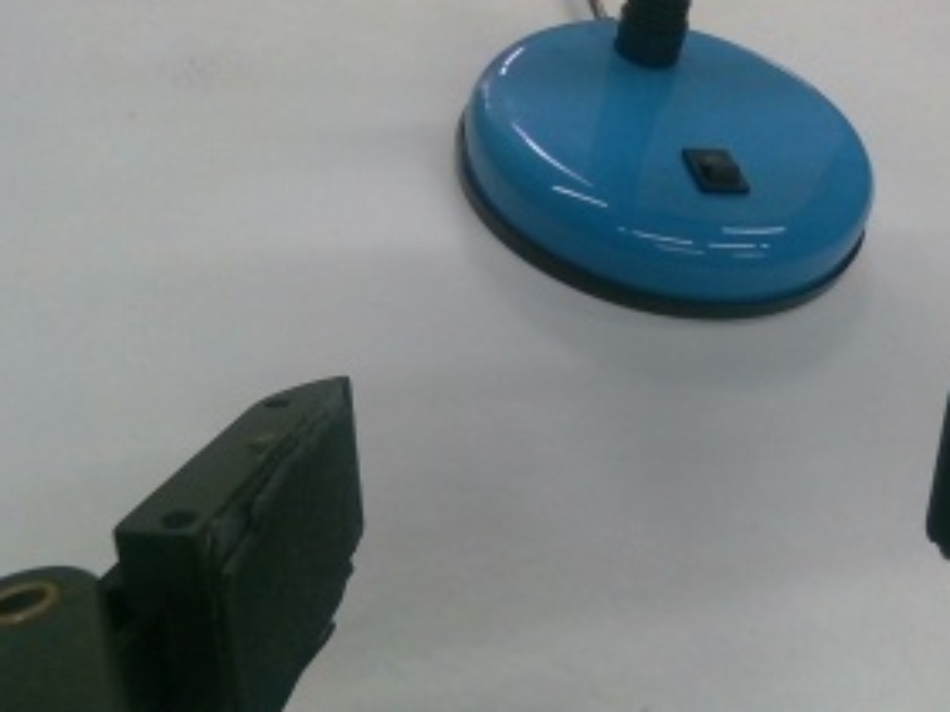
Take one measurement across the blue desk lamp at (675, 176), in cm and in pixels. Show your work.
True span ≈ 12.9 cm
Edges: (501, 58), (829, 282)
Span in the image = √((829 - 501)² + (282 - 58)²) = 397 px
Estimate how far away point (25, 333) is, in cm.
17.5
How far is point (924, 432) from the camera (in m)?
0.203
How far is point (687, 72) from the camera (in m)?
0.259
